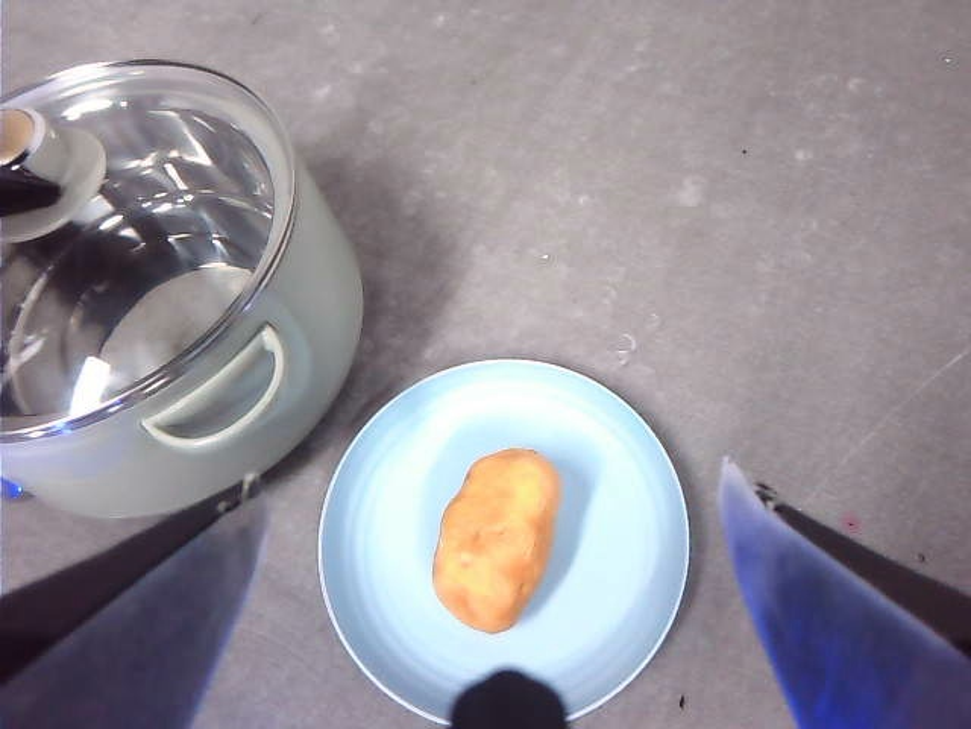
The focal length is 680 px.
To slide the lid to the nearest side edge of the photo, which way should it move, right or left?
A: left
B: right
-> A
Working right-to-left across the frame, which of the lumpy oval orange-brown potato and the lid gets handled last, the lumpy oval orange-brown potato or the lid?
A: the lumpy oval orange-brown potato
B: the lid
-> B
